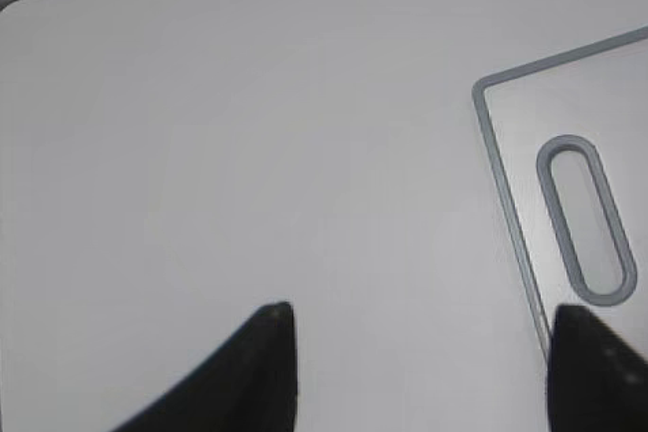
I'm aiming for the board at 514,212: left or right from here? Use a full sentence.
=> From the hand's current position, the board at 514,212 is to the right.
How far ahead along the tool axis is the board at 514,212 from the TCP in cm? Use a full sentence.
=> In the gripper's forward direction, the gap from the tips to the board at 514,212 measures 29.9 cm.
